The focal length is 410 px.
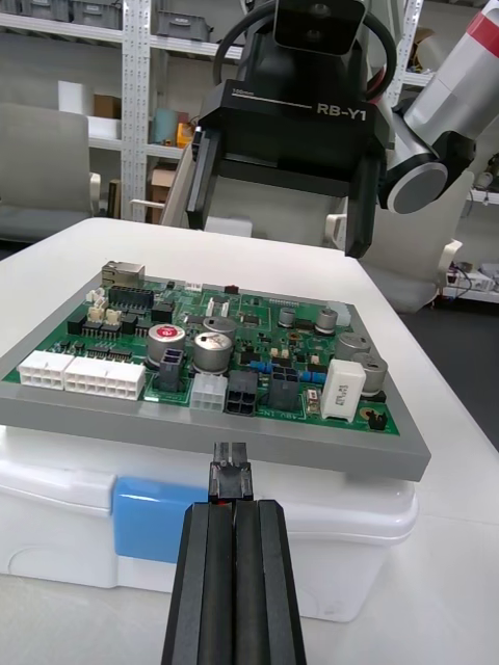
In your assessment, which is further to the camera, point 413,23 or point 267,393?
point 413,23

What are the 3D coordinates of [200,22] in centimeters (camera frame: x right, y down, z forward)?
(-26.7, -179.7, 234.5)

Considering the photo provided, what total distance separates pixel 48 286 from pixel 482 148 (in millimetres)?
3314

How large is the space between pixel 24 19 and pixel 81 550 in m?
3.237

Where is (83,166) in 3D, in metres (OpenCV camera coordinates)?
(-0.883, -0.894, 2.205)

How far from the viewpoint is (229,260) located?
0.900 metres

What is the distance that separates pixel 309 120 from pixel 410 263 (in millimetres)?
1837

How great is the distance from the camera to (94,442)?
0.612ft

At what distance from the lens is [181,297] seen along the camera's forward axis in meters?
0.278

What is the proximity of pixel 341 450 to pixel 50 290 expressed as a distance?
1.934 feet

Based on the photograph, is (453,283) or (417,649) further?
(453,283)

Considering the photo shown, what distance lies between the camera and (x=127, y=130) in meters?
2.597

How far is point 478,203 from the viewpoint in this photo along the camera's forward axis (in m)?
3.195

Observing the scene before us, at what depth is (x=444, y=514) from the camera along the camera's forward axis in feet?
1.106

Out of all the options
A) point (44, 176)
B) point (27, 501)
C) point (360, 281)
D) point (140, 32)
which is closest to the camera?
point (27, 501)

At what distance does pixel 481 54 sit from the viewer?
1.417 ft

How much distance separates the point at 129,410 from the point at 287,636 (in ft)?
0.361

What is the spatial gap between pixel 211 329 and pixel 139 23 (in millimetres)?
2882

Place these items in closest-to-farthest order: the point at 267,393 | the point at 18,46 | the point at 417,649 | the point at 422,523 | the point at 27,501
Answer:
the point at 267,393 → the point at 27,501 → the point at 417,649 → the point at 422,523 → the point at 18,46

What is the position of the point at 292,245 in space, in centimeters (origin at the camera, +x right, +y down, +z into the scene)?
(12.6, -23.0, 110.3)

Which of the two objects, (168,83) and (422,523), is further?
(168,83)

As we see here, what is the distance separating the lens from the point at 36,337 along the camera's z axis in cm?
20.6

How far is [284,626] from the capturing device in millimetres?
74
